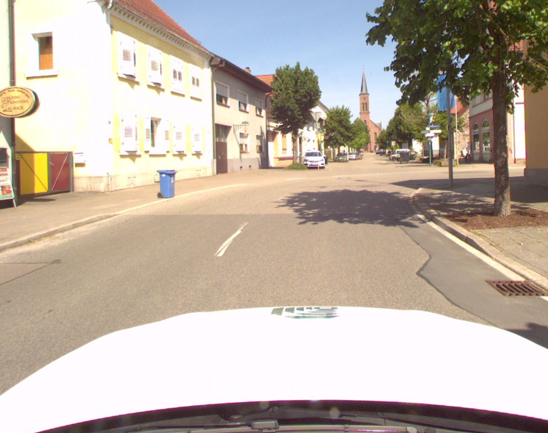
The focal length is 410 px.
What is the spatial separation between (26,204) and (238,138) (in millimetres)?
17338

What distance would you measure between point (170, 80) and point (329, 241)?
52.1ft

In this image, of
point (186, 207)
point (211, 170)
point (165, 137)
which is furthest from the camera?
point (211, 170)

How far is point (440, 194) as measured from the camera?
11.6m

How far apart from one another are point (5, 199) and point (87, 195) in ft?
12.3

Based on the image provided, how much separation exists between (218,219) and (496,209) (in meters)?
5.86

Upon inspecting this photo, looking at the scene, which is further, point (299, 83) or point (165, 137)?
point (299, 83)

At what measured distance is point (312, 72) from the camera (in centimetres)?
2989

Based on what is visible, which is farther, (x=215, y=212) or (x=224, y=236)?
(x=215, y=212)

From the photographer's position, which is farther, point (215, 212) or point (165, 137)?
point (165, 137)

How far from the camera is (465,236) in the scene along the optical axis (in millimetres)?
6552

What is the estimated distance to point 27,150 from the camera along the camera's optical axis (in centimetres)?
1633

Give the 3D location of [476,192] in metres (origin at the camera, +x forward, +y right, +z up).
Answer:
(11.65, 5.97, 0.69)

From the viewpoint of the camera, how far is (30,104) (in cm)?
1062

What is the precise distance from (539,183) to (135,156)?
15.2m

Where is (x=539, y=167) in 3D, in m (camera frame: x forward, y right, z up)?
(12.45, 8.50, 1.52)

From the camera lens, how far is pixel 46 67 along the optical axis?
16220mm

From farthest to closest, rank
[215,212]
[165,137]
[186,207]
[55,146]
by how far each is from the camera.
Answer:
[165,137] > [55,146] > [186,207] > [215,212]

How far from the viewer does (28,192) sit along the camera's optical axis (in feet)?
45.9

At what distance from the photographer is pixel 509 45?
7.00m

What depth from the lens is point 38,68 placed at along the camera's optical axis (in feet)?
53.2

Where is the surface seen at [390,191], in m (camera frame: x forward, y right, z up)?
(14.37, 4.19, 0.90)

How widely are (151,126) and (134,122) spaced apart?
1.55 metres
